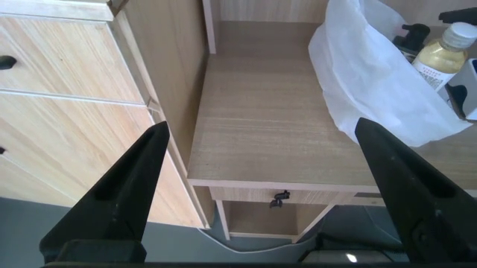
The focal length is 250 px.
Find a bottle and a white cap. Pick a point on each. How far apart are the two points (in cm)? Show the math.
Bottle: pixel (440, 60), depth ≈ 38.7 cm
White cap: pixel (459, 36), depth ≈ 36.0 cm
Offset across the image ≈ 2.7 cm
Depth offset = 38.7 − 36.0 = 2.7 cm
Straight-line distance = √(offset across the image² + depth offset²) = √(2.7² + 2.7²) = 3.8 cm
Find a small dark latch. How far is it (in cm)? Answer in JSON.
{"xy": [284, 196], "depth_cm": 45.8}
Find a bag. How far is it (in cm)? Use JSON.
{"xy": [376, 89], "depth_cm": 41.2}
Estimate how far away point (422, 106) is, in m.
0.401
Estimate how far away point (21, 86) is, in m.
0.362
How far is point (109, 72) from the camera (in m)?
0.313
